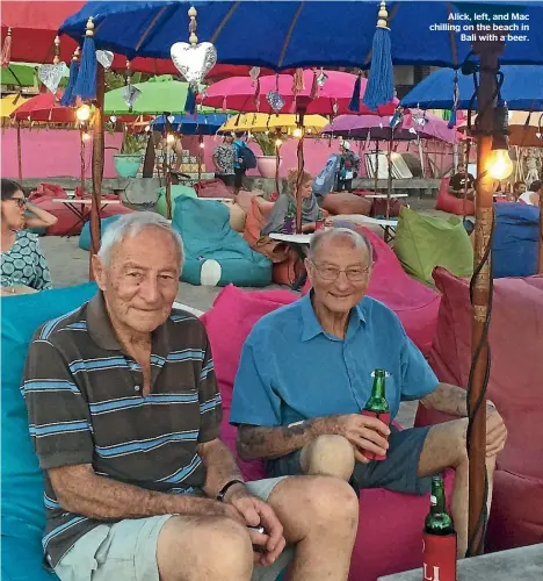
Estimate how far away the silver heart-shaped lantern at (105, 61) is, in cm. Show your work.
Edge pixels: (104, 50), (105, 69)
True span ≈ 8.1 cm
Span in the image = √((105 - 104)² + (69 - 50)²) = 19 px
Focal length ≈ 790 px
Depth = focal length · true span / span in the image = 790 · 8.1 / 19 = 336.8 cm
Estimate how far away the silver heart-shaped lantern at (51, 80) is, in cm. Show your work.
Edge pixels: (54, 63), (54, 93)
True span ≈ 13.5 cm
Span in the image = 93 - 63 = 30 px
Depth = focal length · true span / span in the image = 790 · 13.5 / 30 = 355.5 cm
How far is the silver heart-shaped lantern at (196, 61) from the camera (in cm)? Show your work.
Edge pixels: (170, 57), (217, 57)
True span ≈ 15.3 cm
Span in the image = 217 - 170 = 47 px
Depth = focal length · true span / span in the image = 790 · 15.3 / 47 = 257.2 cm
